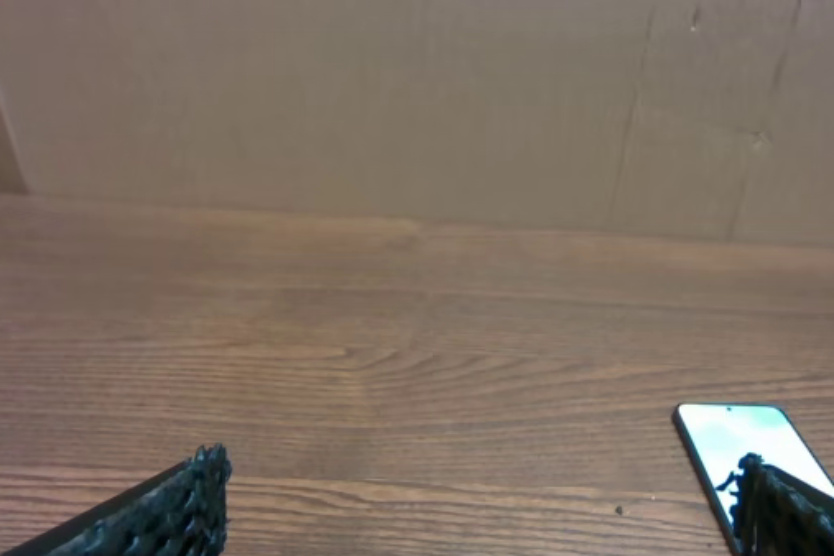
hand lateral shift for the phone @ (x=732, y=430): Right 15.8 cm
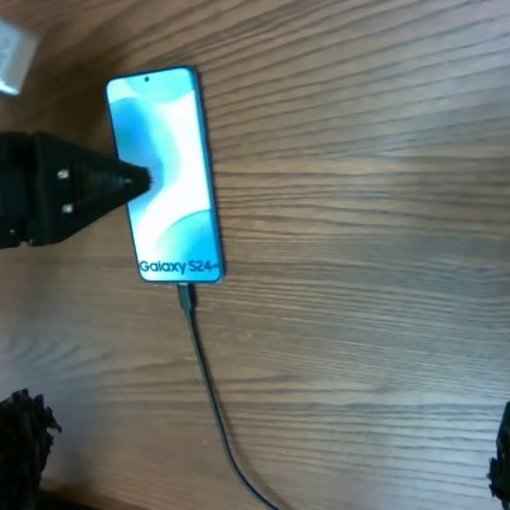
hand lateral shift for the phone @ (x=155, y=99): Left 9.0 cm
